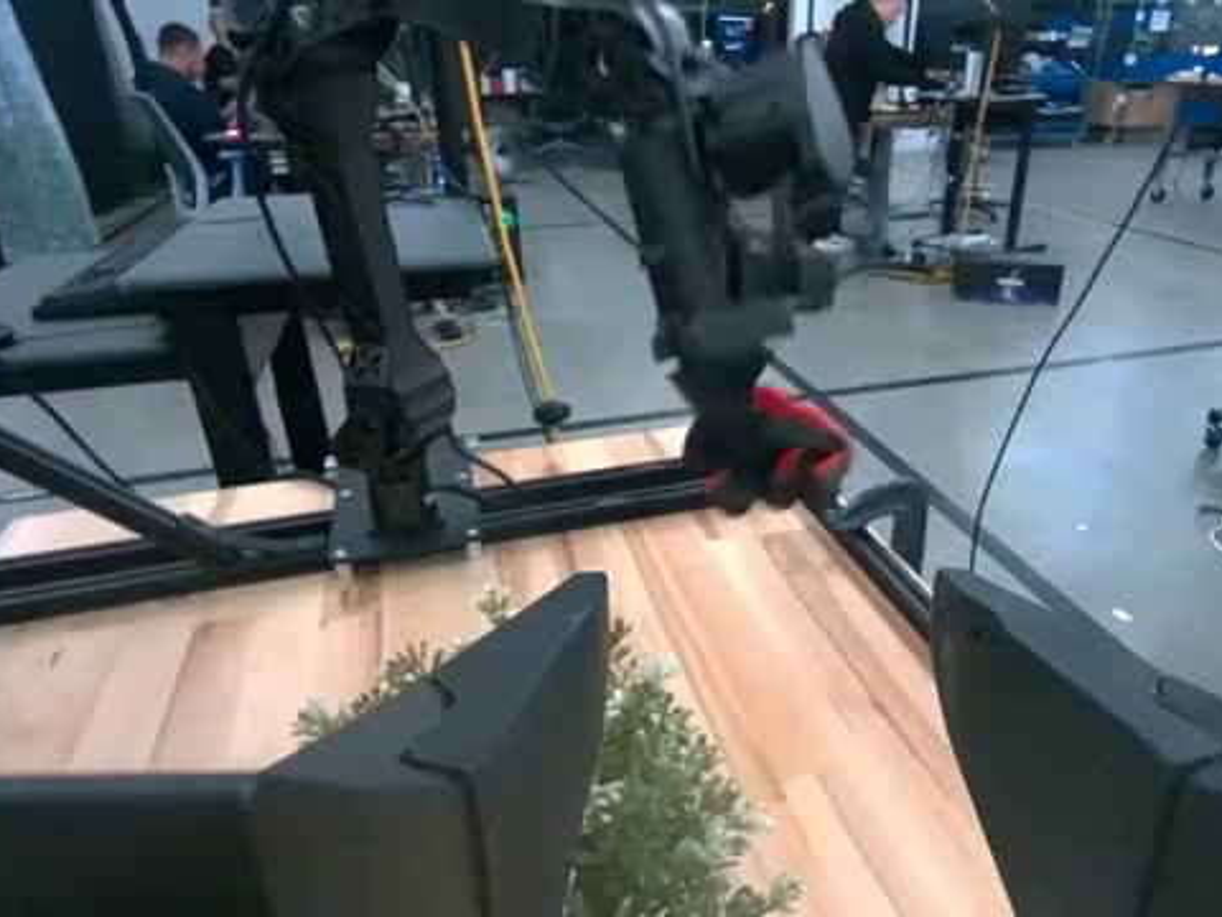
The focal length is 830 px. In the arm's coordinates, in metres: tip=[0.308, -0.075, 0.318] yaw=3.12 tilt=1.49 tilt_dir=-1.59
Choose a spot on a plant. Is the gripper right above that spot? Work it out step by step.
Plant: pixel (673, 826)
Spot straight below the gripper: below the image
Error right in the image ≈ -0.018 m
Error up in the image ≈ 0.098 m
Image right, in the arm's axes = (cos(yaw), sin(yaw)) = (cos(3.12), sin(3.12)) = (-1.000, 0.022)
Image up, in the arm's axes = (-sin(yaw), cos(yaw)) = (-0.022, -1.000)
Move = error right × image right + error up × image up = -0.018 × (-1.000, 0.022) + 0.098 × (-0.022, -1.000) = (0.016, -0.098) m
Goal = tip + move = (0.308, -0.075) + (0.016, -0.098) = (0.324, -0.173) m
Length of the move = √(0.016² + (-0.098)²) = 0.099 m
Lined up (within 0.02 m)? 0.099 ≥ 0.02, so no
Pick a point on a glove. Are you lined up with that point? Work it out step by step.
Glove: pixel (770, 449)
Spot straight below the gripper: below the image
Error right in the image ≈ 0.035 m
Error up in the image ≈ 0.383 m
Image right, in the arm's axes = (cos(yaw), sin(yaw)) = (cos(3.12), sin(3.12)) = (-1.000, 0.022)
Image up, in the arm's axes = (-sin(yaw), cos(yaw)) = (-0.022, -1.000)
Move = error right × image right + error up × image up = 0.035 × (-1.000, 0.022) + 0.383 × (-0.022, -1.000) = (-0.043, -0.382) m
Goal = tip + move = (0.308, -0.075) + (-0.043, -0.382) = (0.265, -0.457) m
Length of the move = √((-0.043)² + (-0.382)²) = 0.384 m
Lined up (within 0.02 m)? 0.384 ≥ 0.02, so no
